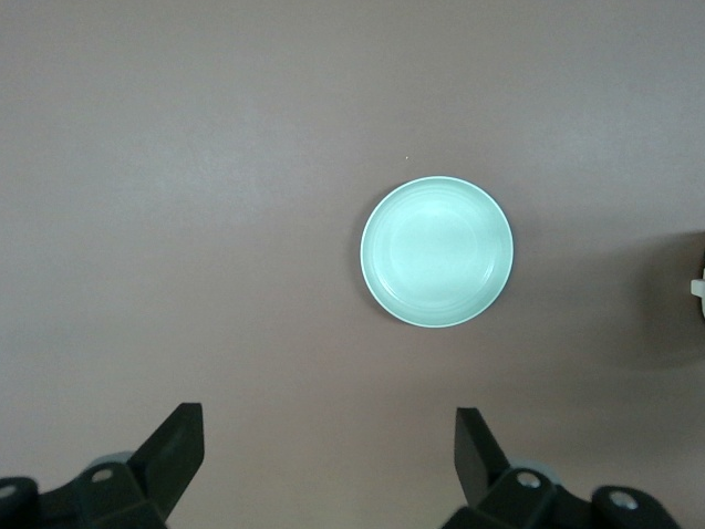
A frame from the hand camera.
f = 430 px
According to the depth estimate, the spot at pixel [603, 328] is 53.8 cm from the camera.
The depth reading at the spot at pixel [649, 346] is 53.8 cm.
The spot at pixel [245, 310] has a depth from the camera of 55.8 cm.
